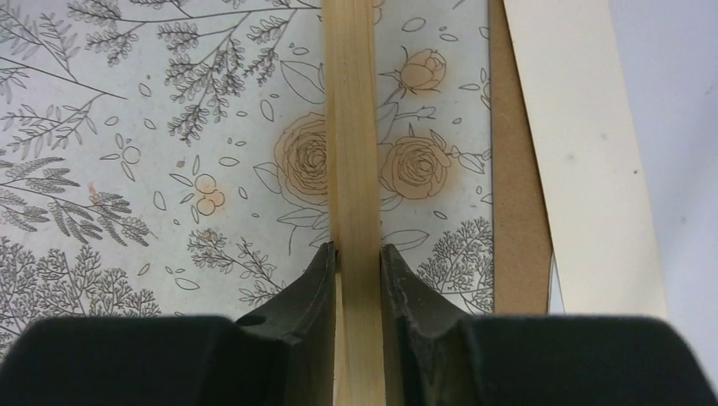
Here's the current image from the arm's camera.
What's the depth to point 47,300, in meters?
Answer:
Approx. 0.166 m
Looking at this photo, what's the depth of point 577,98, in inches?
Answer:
Approx. 5.6 in
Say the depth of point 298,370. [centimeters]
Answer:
Approx. 6.5 cm
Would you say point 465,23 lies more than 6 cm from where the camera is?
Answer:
Yes
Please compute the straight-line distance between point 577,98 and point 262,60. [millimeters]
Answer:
Approx. 130 mm
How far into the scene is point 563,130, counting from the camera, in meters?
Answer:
Approx. 0.143 m
